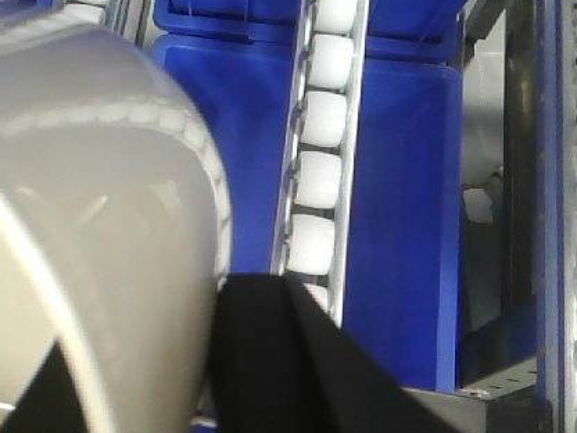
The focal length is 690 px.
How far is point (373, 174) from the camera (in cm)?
80.5
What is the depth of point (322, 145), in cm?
37.6
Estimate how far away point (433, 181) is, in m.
0.733
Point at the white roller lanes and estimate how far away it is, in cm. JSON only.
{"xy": [328, 77], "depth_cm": 38.3}
